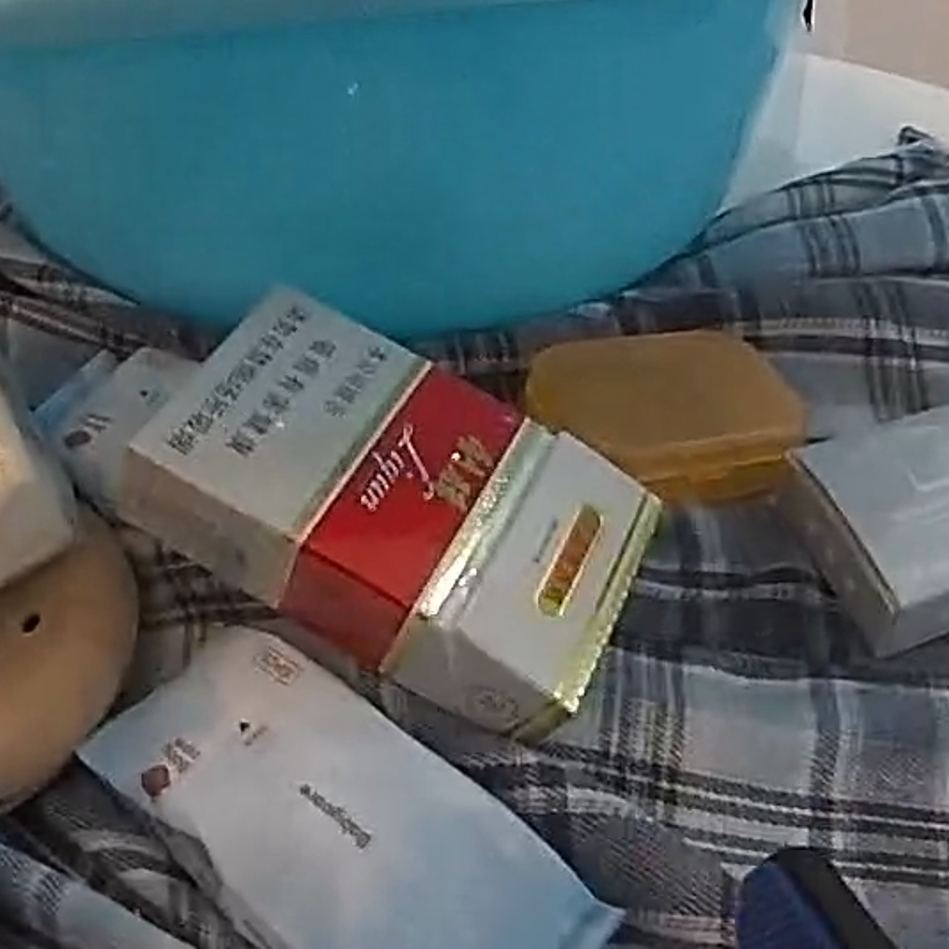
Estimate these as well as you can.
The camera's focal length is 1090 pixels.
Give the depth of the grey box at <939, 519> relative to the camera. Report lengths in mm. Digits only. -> 197
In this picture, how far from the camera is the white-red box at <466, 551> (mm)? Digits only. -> 188
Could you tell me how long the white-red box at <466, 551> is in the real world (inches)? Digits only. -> 3.5
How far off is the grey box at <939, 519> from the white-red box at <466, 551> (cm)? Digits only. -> 10.2
